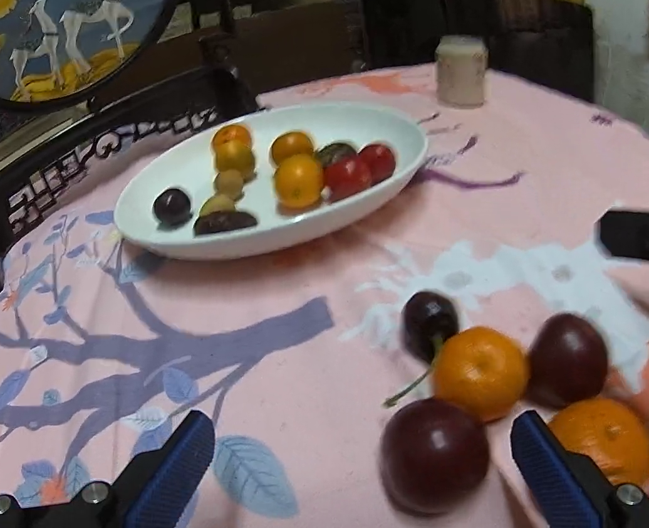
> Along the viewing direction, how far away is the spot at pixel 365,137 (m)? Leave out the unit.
0.351
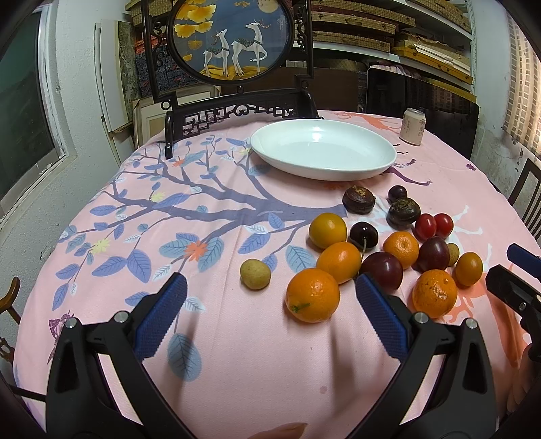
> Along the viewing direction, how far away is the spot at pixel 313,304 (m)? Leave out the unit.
0.127
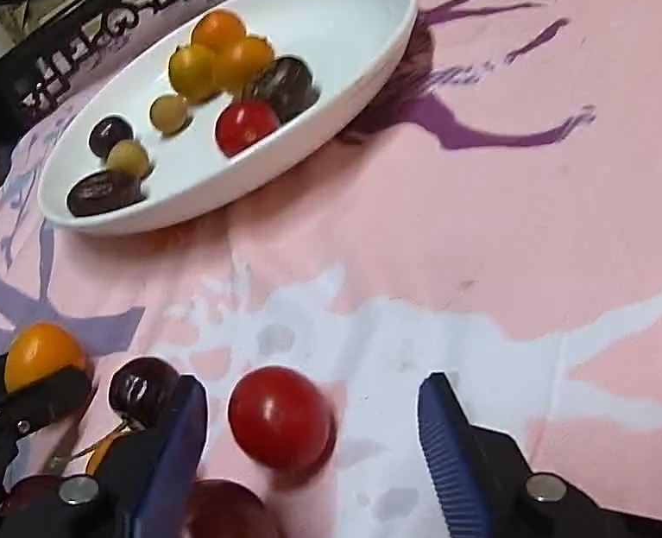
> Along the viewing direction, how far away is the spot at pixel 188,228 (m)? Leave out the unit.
0.254
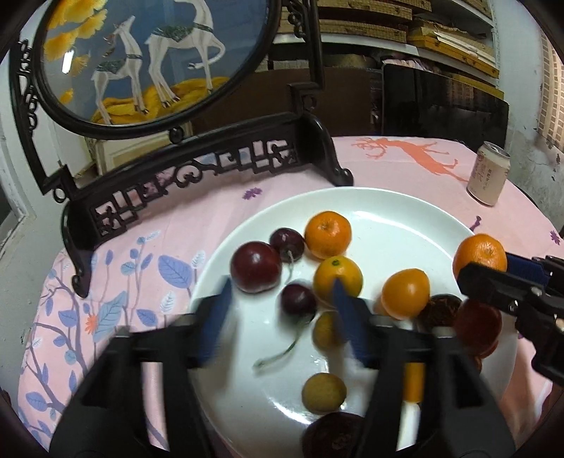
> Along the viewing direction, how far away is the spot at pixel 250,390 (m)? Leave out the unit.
0.106
